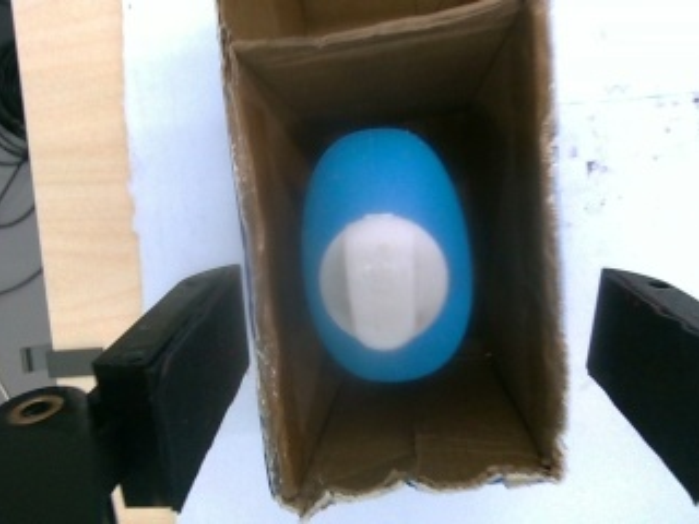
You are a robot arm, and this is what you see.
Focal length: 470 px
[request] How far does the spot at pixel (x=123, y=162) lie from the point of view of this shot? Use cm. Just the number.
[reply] 35.8
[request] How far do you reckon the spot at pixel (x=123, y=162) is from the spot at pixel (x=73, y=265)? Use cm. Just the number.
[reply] 9.0
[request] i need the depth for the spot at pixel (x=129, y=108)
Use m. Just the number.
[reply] 0.342
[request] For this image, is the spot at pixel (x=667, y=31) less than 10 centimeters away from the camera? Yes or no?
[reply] No.
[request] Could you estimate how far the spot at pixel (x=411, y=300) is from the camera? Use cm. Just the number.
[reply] 11.9
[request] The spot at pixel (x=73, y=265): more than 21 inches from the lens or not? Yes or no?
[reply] No.
